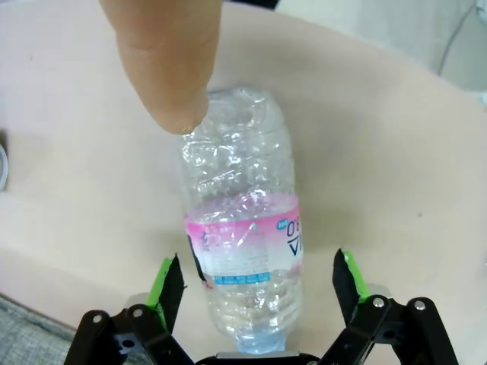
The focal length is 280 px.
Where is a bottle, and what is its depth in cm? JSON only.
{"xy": [241, 227], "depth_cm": 11.6}
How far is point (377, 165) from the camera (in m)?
0.158
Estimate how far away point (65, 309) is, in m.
0.193
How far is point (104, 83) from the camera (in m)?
0.145
